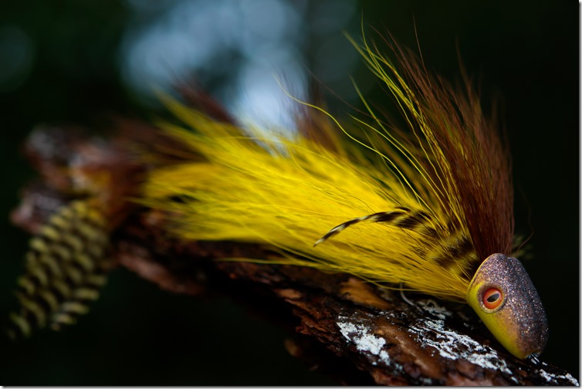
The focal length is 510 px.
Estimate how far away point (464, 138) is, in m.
0.112
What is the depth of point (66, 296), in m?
0.153
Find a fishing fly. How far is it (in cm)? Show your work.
Location: (365, 196)
Edges: (49, 223), (512, 227)
Apparent size = sqrt((512 - 49)^2 + (227 - 223)^2) = 463 px
True size ≈ 10.6 cm
Distance from the camera = focal length * true size / apparent size = 510 * 10.6 / 463 = 11.7 cm
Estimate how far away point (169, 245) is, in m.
0.149
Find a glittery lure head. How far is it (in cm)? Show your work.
Location: (509, 306)
Edges: (485, 259), (536, 356)
Apparent size = sqrt((536 - 485)^2 + (356 - 259)^2) = 110 px
True size ≈ 2.2 cm
Distance from the camera = focal length * true size / apparent size = 510 * 2.2 / 110 = 10.2 cm
